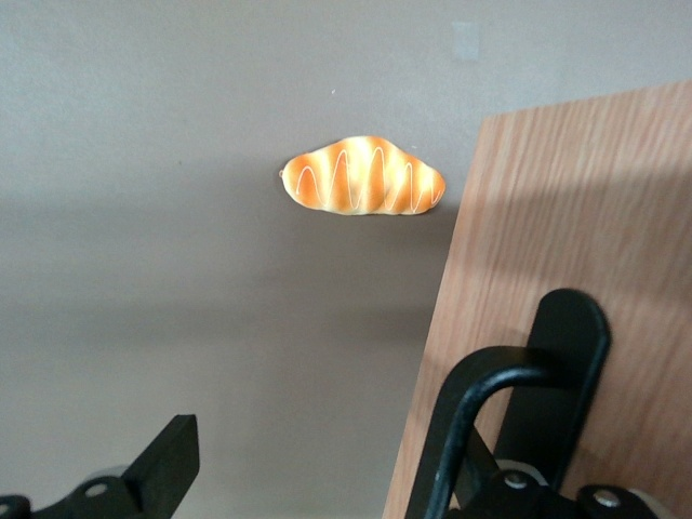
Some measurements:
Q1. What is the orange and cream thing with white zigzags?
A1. It looks like a bread roll or croissant, possibly a toy one.

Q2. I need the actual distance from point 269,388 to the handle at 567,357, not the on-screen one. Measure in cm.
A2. 31.3

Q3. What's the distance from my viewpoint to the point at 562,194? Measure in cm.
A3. 14.2

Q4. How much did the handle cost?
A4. Can't tell from the photo.

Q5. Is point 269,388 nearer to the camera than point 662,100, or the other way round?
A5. point 662,100

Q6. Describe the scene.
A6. A bread-shaped object with white zigzag lines lies on a plain grey surface. To the right is a wood-grain panel with a black handle in front of it. Dark gripper parts show along the bottom edge, and a soft shadow crosses the view.

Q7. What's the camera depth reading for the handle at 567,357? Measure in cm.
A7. 13.0

